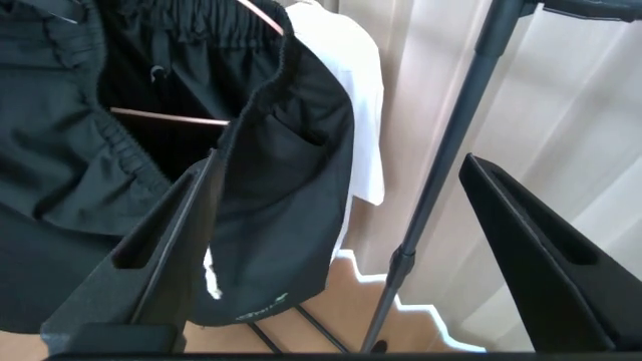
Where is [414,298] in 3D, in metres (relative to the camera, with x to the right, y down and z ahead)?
(0.351, 0.436, 1.206)

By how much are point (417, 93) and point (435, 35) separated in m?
0.134

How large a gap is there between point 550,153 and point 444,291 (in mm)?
637

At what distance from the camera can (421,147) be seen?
2.694 feet

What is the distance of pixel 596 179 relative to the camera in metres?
0.575

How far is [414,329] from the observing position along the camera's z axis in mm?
1201

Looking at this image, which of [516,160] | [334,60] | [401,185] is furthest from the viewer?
[401,185]

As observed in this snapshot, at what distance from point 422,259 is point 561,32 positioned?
2.349 ft

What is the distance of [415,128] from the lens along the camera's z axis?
0.795 metres

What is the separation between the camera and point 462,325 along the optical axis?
1098 millimetres

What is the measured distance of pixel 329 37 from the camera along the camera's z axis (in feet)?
1.555

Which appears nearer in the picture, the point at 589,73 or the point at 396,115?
the point at 589,73

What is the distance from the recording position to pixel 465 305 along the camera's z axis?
1036mm

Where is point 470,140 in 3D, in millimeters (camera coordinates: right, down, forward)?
(321, -87, 690)

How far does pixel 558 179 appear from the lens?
0.628 metres

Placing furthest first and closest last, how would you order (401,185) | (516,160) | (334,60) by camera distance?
(401,185) > (516,160) > (334,60)

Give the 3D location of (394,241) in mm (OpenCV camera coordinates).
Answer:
(254, 204, 1110)

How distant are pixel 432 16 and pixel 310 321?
1048 millimetres

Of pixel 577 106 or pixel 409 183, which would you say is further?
pixel 409 183

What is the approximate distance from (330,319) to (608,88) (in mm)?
1053

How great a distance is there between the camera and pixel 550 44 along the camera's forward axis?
0.514 meters

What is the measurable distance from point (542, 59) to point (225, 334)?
1216mm

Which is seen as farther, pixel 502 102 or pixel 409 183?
pixel 409 183
